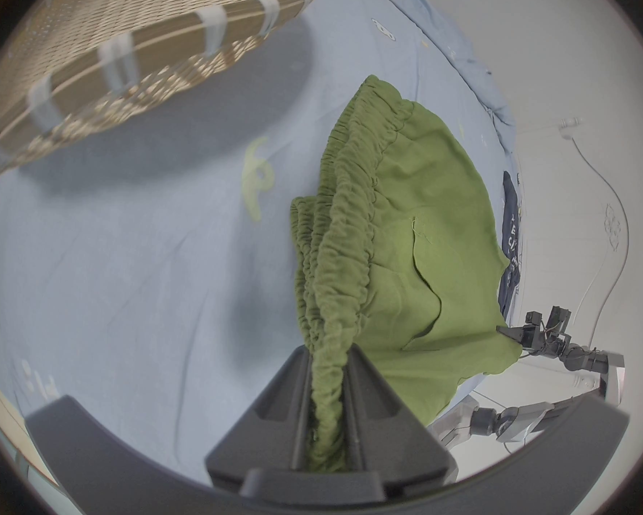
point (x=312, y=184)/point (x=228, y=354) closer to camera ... Point (x=228, y=354).
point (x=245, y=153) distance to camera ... 10.3 cm.
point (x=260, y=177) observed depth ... 10.9 cm.
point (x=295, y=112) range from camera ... 11.5 cm.
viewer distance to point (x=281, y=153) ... 11.4 cm.
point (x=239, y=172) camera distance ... 10.2 cm.
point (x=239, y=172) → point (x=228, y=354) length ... 11.2 cm.
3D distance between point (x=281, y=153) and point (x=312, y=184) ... 3.0 cm.
